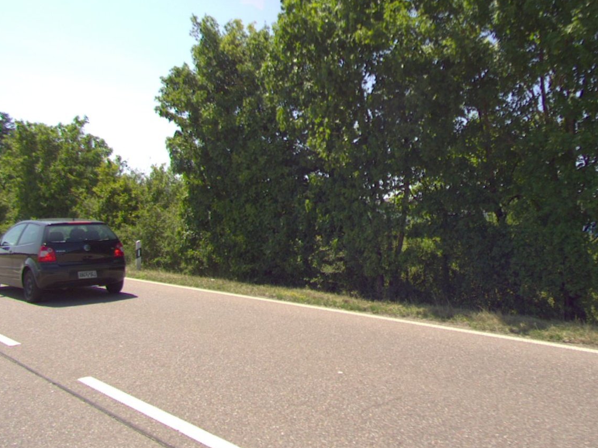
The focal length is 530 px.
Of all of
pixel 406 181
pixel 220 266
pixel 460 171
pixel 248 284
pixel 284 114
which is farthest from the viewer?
pixel 220 266

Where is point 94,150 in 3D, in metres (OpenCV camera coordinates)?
(-9.38, -3.35, 25.45)

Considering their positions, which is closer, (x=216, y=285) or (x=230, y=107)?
(x=216, y=285)

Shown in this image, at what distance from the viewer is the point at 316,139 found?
10368mm

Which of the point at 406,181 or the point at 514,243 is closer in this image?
the point at 514,243

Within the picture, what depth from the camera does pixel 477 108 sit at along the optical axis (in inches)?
362

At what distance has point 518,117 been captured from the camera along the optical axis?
1002 cm

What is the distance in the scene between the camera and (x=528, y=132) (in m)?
9.16

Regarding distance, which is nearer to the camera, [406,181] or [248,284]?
[406,181]

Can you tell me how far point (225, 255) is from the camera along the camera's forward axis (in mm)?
13775

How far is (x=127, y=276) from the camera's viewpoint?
8.34 m

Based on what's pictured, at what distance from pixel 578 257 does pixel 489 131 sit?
282cm

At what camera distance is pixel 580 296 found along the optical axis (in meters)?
7.94

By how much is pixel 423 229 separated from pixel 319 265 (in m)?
2.67

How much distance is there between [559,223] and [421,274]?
10.0 ft

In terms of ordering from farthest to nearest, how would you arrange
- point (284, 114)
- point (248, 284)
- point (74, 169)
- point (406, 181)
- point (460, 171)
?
1. point (74, 169)
2. point (248, 284)
3. point (284, 114)
4. point (406, 181)
5. point (460, 171)

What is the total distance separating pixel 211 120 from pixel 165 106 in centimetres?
346

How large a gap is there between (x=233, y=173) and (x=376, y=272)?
5.22 m

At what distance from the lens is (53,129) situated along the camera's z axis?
25479mm

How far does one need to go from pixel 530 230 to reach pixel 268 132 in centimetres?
677

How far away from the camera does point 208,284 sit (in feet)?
38.3

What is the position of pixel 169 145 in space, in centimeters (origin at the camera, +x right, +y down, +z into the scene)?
(-379, -226, 1604)

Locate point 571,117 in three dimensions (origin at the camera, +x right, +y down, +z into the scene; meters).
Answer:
(4.66, -1.76, 8.53)
